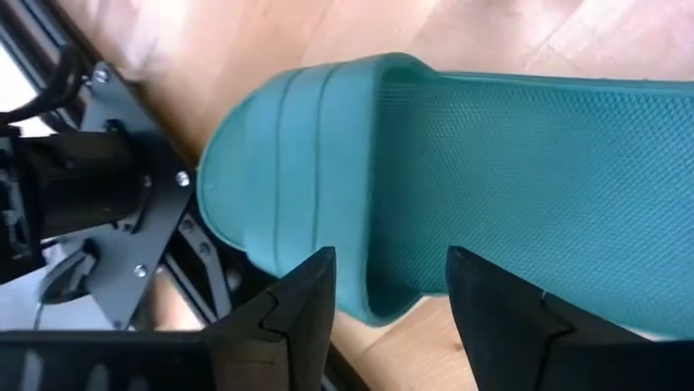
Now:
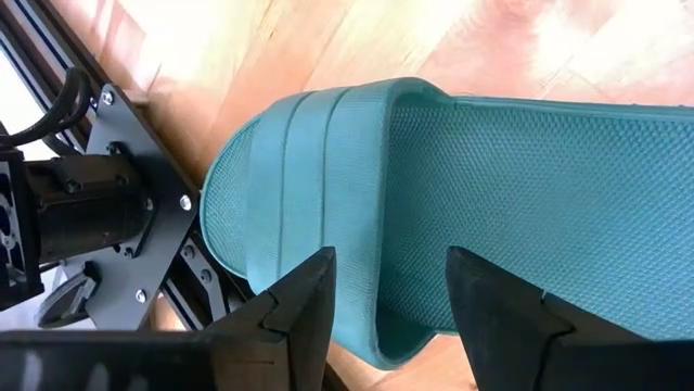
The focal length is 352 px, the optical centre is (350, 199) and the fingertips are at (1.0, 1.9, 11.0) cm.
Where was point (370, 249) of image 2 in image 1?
[361, 224]
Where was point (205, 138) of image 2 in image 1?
[201, 113]
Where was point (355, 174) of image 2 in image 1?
[346, 152]
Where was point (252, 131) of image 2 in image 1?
[246, 109]
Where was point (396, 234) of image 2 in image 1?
[385, 205]
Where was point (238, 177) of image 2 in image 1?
[234, 154]
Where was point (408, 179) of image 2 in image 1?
[397, 154]
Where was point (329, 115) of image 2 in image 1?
[320, 93]
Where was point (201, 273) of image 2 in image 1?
[199, 246]
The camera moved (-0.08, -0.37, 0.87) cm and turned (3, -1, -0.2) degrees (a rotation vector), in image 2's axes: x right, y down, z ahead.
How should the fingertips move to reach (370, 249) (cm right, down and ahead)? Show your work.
In image 1: (361, 224)
Lens distortion: small
With the camera's turn undone = (361, 224) rotated by (-3, 1, 0.2) degrees = (367, 243)
Parallax in y = 243 - 249 = -6 px, too small to triangulate
Depth ~ 12.0 cm
Right of the camera = (x - centre x) * depth / focal length = (370 - 350) * 12.0 / 352 = 0.7 cm
Down from the camera = (y - centre y) * depth / focal length = (249 - 199) * 12.0 / 352 = 1.7 cm
From the fingertips = (right, down, depth) - fingertips = (0.7, 1.7, 12.0) - (1.0, 1.9, 11.0) = (-0.3, -0.2, 1.0) cm
Would the fingertips close on that exact spot? maybe
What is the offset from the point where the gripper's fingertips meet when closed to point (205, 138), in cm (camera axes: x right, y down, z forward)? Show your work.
In image 1: (201, 113)
Lens distortion: small
With the camera's turn undone = (201, 113) rotated by (-3, 1, 0.2) degrees = (210, 132)
Parallax in y = 132 - 138 = -6 px, too small to triangulate
Depth ~ 24.3 cm
Right of the camera = (x - centre x) * depth / focal length = (205 - 350) * 24.3 / 352 = -10.0 cm
Down from the camera = (y - centre y) * depth / focal length = (138 - 199) * 24.3 / 352 = -4.2 cm
From the fingertips = (right, down, depth) - fingertips = (-10.0, -4.2, 24.3) - (1.0, 1.9, 11.0) = (-11.0, -6.1, 13.3) cm
Would the fingertips close on that exact spot? no
